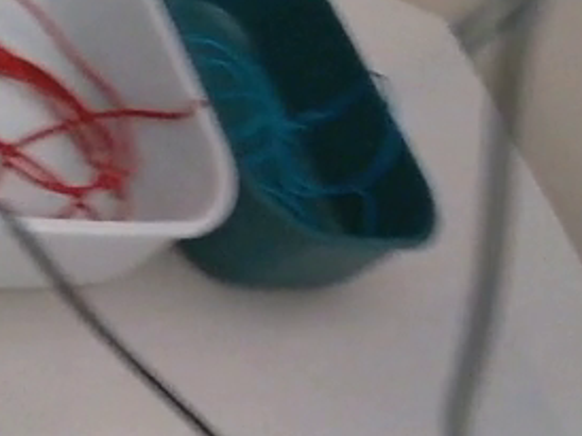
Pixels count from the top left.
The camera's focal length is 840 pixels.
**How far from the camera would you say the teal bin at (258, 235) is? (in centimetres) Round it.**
39 centimetres.

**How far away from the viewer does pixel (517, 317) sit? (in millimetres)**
636 millimetres.

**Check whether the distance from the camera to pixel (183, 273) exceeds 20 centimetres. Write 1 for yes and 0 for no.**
1

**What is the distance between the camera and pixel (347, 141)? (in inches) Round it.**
21 inches.

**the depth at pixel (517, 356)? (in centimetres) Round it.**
60 centimetres.

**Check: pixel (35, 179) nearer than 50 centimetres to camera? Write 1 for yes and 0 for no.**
1

